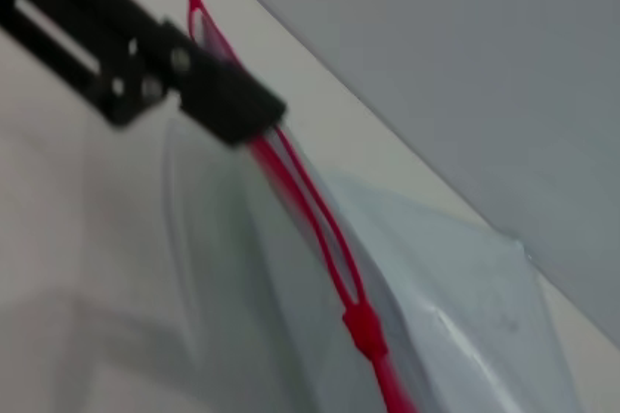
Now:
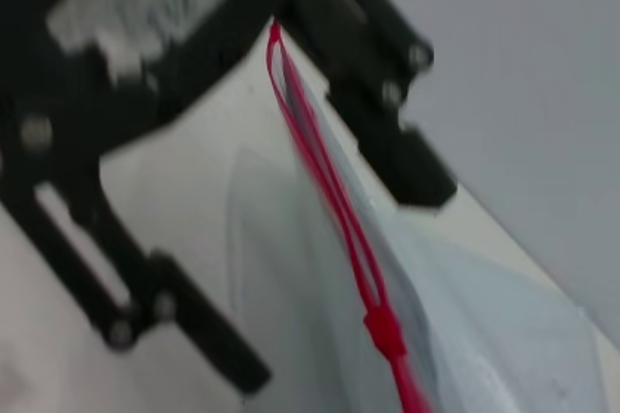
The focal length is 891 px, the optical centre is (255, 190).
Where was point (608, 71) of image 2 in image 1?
[540, 16]
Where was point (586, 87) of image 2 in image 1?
[519, 34]
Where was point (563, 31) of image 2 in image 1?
out of view
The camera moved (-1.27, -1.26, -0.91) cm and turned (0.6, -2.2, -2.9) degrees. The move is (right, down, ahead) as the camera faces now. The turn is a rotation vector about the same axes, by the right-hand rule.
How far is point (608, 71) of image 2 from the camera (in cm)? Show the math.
Match in image 1: (540, 16)
Lens distortion: small
Without the rotation = (540, 16) rotated by (-0.6, 2.2, 2.9) degrees = (586, 39)
Disparity in y = 39 - 71 = -32 px
Pixels from centre = 39 - 190 = -151 px
Depth = (focal length * move down - pixels from centre * move ahead) / disparity = (891 * (-1.26) - (-151) * (-0.91)) / (-32) = (-1122.66 - 137.41) / (-32) = -1260.07 / (-32) = 39.4 cm
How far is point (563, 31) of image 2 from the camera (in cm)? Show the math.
Match in image 1: out of view, so can't triangulate
Estimated depth ≈ 41.5 cm
